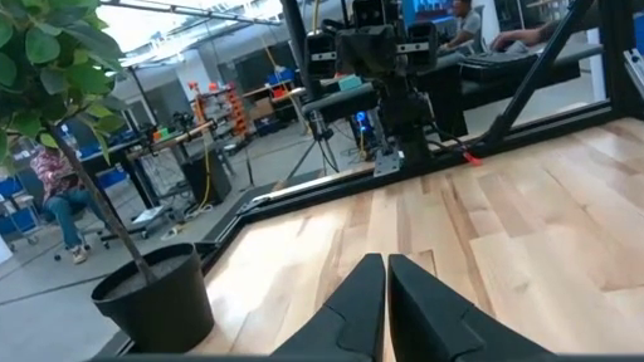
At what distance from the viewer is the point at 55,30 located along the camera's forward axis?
340 mm

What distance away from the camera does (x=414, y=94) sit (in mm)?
720

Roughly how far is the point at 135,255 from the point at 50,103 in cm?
20.2

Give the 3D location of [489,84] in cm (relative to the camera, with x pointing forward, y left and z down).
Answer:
(114.8, -48.1, -27.5)

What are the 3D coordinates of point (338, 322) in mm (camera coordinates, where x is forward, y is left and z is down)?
(67, -3, 23)

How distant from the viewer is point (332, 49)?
594 mm

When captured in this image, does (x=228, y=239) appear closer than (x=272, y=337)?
No

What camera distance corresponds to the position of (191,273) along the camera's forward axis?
1.588ft

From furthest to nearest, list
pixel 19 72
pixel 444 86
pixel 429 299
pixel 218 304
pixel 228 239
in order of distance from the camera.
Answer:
pixel 444 86 > pixel 228 239 > pixel 218 304 > pixel 19 72 > pixel 429 299

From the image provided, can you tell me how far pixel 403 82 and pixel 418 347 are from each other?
66.8cm

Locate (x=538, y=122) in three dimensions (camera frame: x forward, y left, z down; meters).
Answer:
(0.748, -0.410, -0.111)

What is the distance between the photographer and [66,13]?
355 millimetres

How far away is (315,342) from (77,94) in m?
0.405

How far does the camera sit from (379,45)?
54.5cm

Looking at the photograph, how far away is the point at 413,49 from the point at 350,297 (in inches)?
21.42

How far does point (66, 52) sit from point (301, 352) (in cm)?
39.3

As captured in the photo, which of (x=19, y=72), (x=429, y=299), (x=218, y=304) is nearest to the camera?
(x=429, y=299)

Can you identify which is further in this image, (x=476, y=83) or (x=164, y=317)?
(x=476, y=83)

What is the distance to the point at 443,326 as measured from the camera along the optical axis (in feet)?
0.210

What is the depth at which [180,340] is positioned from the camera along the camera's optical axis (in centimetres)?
47.3

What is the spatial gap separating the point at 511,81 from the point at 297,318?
3.167ft

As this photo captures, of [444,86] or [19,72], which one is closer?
[19,72]

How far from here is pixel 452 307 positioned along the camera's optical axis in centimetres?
7.1
